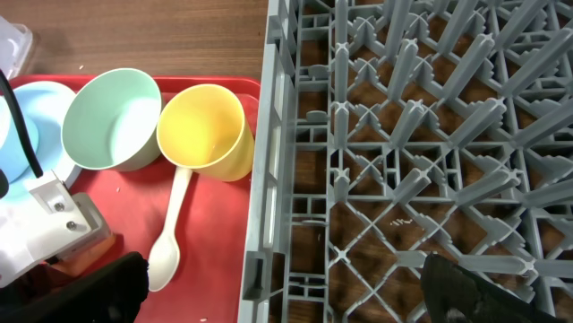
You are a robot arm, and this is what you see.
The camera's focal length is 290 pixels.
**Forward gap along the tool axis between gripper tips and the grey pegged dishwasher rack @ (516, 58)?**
about 0.227 m

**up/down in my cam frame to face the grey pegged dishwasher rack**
up

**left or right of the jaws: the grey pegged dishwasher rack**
right

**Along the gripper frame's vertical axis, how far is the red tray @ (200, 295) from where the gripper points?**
down by 0.161 m

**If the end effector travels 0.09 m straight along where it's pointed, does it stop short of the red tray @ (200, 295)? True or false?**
true

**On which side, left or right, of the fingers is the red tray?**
left

